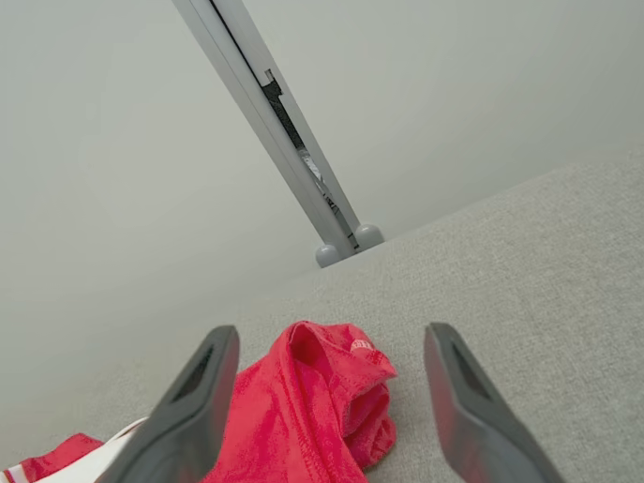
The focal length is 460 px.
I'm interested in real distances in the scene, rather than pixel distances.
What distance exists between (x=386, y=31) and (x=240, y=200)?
30.9 centimetres

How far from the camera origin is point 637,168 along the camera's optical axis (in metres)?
0.354

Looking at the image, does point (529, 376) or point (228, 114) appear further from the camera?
point (228, 114)

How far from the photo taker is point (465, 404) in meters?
0.081

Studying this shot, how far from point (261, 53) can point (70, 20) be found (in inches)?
9.18

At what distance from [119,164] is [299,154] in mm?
260

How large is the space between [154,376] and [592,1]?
637 millimetres

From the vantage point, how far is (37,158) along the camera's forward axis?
2.199ft

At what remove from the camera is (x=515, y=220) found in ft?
1.200

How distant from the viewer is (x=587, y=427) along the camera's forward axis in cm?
20.7

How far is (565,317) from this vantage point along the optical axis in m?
0.262

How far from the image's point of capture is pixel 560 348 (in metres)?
0.247

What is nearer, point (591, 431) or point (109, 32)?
point (591, 431)

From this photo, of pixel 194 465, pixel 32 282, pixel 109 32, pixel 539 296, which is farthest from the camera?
pixel 32 282

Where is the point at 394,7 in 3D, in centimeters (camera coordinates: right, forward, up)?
(8.6, 56.1, 27.8)

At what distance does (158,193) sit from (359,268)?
40.6 centimetres

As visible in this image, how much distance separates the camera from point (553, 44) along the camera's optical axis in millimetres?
574

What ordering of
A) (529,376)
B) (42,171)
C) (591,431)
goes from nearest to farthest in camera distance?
(591,431) → (529,376) → (42,171)

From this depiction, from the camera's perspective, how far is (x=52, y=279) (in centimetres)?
79.1

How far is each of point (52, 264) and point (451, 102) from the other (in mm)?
678

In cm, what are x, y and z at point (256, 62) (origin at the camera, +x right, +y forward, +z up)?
(-8.3, 60.2, 22.8)

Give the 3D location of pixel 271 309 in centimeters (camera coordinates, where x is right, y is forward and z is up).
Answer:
(-4.7, 43.4, -6.4)

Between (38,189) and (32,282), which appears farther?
(32,282)
